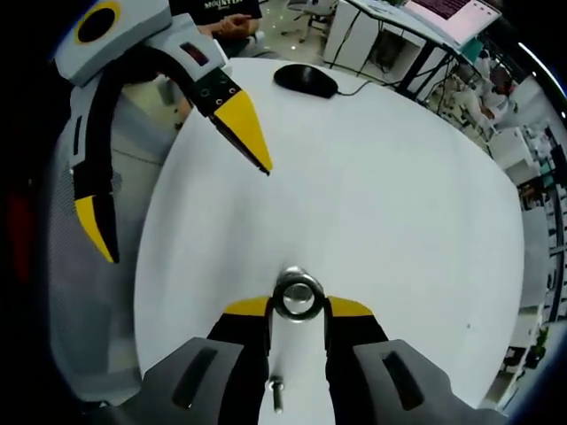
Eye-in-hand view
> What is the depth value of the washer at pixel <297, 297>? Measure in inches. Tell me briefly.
Somewhere near 5.4in.
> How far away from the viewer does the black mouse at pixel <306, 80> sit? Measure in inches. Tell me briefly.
9.8in, roughly.
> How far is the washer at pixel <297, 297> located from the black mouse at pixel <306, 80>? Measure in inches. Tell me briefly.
Around 12.1in.
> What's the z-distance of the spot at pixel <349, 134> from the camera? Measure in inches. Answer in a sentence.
I'd say 10.0in.
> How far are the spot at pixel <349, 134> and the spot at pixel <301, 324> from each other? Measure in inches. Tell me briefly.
Just about 10.4in.
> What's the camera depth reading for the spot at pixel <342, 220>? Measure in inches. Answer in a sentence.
Its depth is about 8.7in.
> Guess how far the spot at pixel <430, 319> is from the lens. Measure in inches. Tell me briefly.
7.8in or so.
